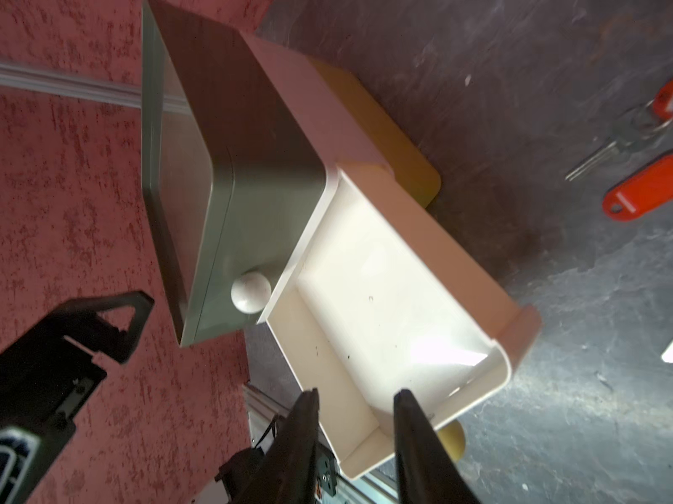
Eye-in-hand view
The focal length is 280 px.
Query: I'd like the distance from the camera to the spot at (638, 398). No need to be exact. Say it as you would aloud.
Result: Eighteen centimetres
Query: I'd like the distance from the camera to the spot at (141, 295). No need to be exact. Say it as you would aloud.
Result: Twenty-three centimetres
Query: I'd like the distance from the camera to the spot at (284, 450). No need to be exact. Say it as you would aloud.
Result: Seven centimetres
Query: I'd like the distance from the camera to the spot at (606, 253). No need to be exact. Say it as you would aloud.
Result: Nineteen centimetres
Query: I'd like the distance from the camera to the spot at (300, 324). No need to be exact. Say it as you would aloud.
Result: Thirty-three centimetres
